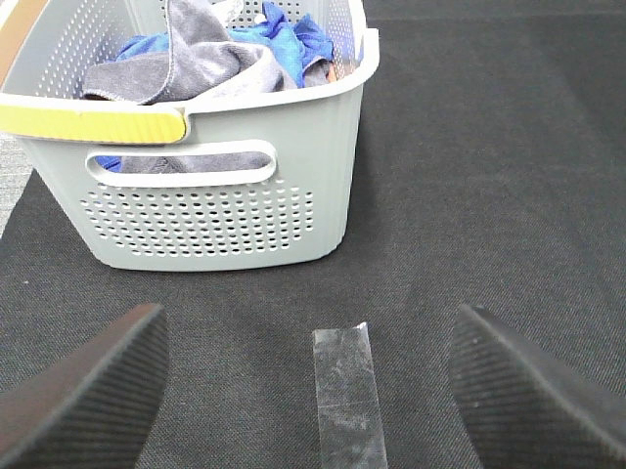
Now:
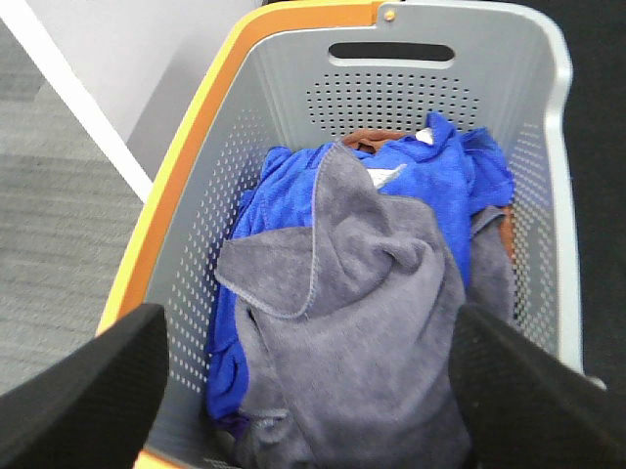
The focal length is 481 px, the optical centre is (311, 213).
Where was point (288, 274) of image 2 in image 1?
[150, 77]
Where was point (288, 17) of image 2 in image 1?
out of view
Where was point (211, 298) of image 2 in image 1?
hidden
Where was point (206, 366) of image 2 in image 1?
hidden
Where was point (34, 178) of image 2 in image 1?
out of view
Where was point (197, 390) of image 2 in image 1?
hidden
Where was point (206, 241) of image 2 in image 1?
[72, 71]
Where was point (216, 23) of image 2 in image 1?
out of view
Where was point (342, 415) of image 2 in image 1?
hidden
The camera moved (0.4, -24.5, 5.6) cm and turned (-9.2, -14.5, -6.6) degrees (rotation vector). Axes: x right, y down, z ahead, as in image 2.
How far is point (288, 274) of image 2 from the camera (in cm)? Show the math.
Same point in image 1: (150, 77)
Lens distortion: small
With the camera's turn undone = (150, 77) rotated by (9.2, 14.5, 6.6) degrees = (293, -14)
Parallax in y = -14 - 274 = -288 px
Pixels from centre = -14 - 213 = -227 px
Depth = (focal length · move down - pixels from centre · move ahead) / parallax = (481 · (-24.5) - (-227) · 5.6) / (-288) = (-11784.5 - (-1271.2)) / (-288) = -10513.3 / (-288) = 36.5 cm
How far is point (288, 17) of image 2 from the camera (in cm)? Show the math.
Same point in image 1: out of view, so can't triangulate
Estimated depth ≈ 42.7 cm
